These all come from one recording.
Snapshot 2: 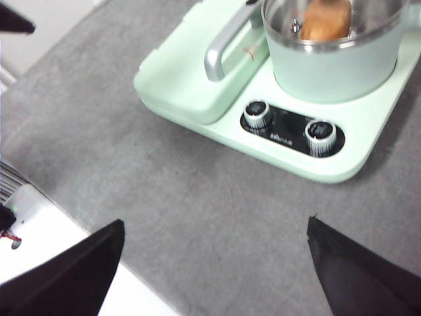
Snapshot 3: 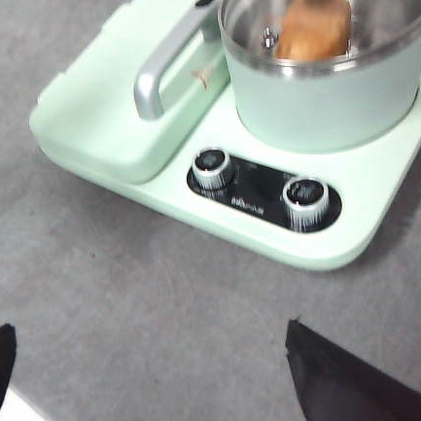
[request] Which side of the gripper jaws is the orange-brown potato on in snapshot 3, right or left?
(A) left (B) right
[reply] B
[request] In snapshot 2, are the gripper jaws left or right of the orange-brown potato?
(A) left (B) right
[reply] A
